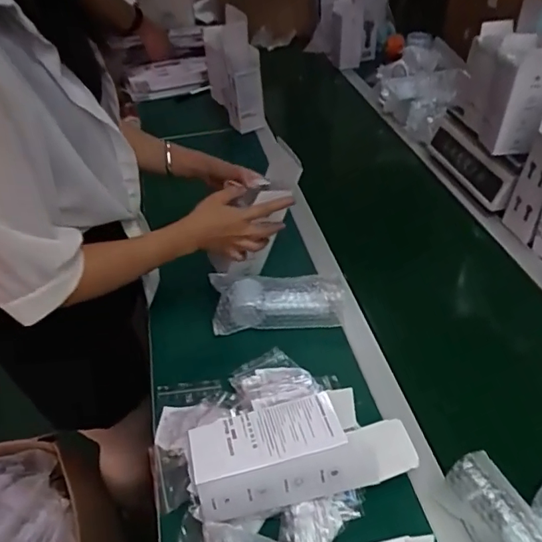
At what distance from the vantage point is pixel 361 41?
5.073ft

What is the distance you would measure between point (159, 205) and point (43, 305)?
38.6cm

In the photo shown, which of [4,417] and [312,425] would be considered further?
[4,417]

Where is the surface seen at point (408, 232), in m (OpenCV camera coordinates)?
(0.334, -0.094, 1.211)

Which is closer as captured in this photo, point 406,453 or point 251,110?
point 406,453

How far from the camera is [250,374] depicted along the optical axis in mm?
719

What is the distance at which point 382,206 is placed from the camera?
125.6cm

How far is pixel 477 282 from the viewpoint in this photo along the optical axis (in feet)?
3.68

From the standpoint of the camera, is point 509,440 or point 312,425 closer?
point 312,425

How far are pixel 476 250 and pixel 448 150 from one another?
22.8 cm

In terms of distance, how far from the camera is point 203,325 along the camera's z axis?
33.54 inches

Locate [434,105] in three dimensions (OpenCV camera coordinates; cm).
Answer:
(38.8, -39.2, 118.5)

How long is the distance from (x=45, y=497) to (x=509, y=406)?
0.95 metres

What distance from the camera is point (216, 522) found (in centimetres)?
52.2

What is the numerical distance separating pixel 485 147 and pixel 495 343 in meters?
0.43

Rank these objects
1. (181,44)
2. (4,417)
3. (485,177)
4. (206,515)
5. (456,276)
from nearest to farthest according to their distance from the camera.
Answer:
(206,515)
(485,177)
(456,276)
(181,44)
(4,417)

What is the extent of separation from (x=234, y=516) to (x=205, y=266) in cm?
38.9

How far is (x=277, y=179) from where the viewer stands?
2.535ft

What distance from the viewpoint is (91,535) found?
102.1 cm

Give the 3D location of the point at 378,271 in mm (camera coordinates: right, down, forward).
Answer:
(273, 3, 1265)

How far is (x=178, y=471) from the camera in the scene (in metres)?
0.61

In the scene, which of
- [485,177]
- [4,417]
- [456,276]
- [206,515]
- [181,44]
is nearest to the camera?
[206,515]

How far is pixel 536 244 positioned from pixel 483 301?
0.26 meters
